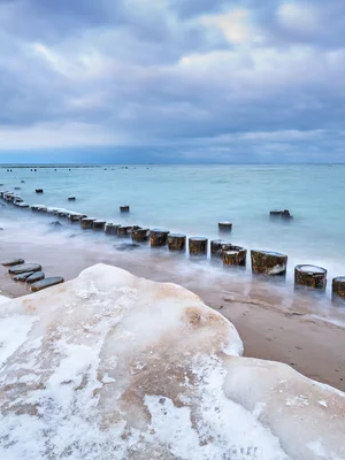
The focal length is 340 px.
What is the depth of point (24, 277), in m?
5.643
